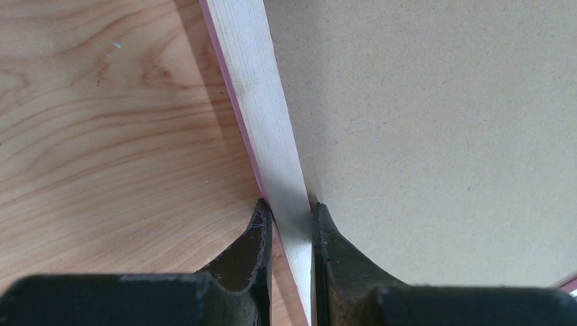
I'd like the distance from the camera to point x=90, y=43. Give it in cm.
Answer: 10.2 cm
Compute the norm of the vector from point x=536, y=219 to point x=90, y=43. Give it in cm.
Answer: 28.5 cm
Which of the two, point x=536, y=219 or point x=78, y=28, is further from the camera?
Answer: Point x=536, y=219
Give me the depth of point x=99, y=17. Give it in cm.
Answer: 9.9 cm
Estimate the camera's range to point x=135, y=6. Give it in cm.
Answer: 10.1 cm
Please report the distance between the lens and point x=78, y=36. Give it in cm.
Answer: 10.0 cm
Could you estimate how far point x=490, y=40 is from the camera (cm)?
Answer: 15.1 cm
